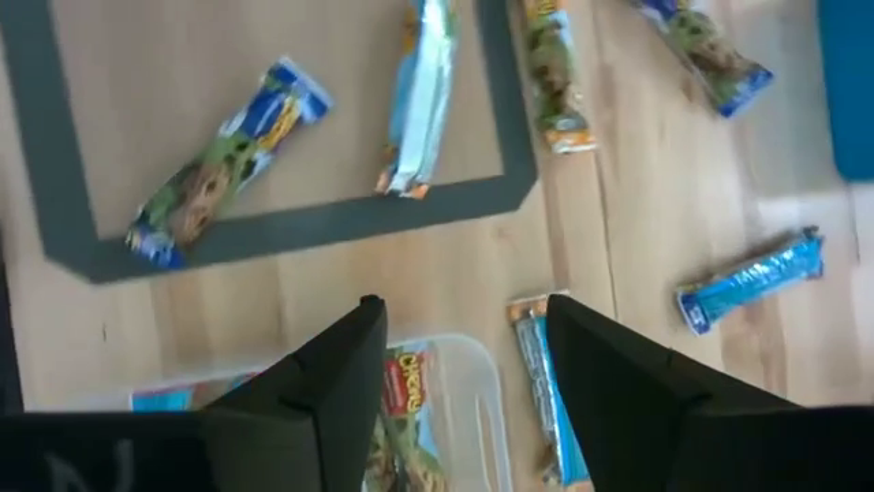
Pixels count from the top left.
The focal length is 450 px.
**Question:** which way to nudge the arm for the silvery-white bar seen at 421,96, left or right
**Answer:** Left, no doubt.

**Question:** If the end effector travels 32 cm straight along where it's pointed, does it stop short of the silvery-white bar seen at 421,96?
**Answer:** No.

